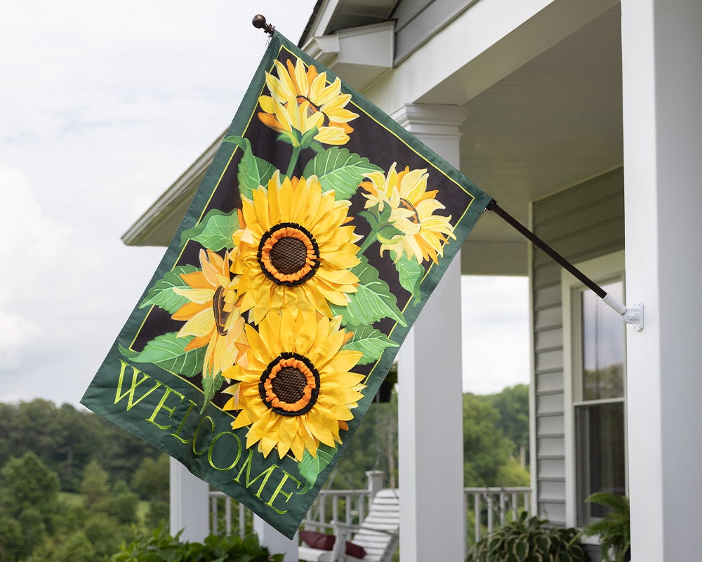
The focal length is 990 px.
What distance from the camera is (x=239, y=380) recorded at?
121 inches

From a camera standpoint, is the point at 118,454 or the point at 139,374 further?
the point at 118,454

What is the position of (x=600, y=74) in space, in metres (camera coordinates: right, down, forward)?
(1.25, -1.03, 4.95)

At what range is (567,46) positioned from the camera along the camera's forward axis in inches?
180

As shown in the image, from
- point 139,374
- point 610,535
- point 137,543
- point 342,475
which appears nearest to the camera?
point 139,374

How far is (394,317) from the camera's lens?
3152mm

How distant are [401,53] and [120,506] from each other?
22.6m

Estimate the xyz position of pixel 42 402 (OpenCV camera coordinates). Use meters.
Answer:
(-8.61, 3.38, 27.53)

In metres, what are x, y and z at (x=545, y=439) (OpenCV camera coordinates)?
(1.49, 1.21, 7.56)

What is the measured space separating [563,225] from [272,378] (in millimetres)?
4627

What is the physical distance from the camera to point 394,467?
87.4 feet

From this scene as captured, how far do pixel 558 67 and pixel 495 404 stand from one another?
25.7m

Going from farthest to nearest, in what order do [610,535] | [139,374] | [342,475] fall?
[342,475]
[610,535]
[139,374]

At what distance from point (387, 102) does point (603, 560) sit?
3.05 m

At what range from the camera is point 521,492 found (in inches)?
334

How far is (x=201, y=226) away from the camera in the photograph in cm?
309

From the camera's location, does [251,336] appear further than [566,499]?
No

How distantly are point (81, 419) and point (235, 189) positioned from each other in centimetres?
2491

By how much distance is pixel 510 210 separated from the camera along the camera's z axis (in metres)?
7.98

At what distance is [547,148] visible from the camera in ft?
20.9

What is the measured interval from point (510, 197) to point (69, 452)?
69.3 ft

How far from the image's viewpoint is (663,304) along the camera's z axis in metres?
2.71

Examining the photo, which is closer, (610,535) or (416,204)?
(416,204)
